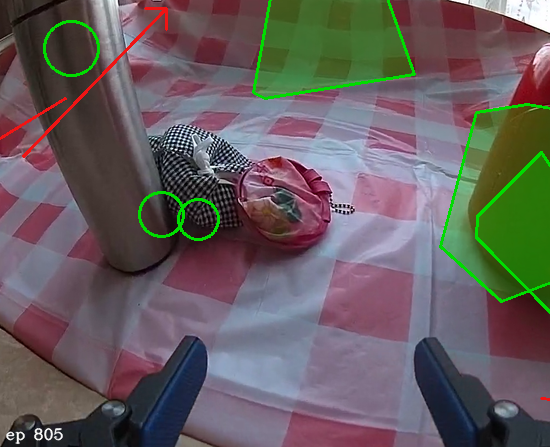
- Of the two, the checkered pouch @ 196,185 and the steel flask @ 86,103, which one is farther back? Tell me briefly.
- The checkered pouch is more distant.
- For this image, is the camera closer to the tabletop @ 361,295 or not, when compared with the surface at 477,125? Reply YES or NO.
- YES
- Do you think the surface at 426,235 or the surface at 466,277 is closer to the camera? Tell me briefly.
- The surface at 466,277 is closer to the camera.
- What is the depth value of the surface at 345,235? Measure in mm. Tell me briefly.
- Close to 249 mm.
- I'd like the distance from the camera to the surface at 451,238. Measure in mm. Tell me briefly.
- The surface at 451,238 sits about 240 mm away.
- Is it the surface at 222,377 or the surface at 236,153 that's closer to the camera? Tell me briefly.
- Closer: the surface at 222,377
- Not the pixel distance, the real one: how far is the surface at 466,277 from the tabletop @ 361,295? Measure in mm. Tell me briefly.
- I get 80 mm.
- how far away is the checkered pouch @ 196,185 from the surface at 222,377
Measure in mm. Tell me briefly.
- They're about 128 mm apart.
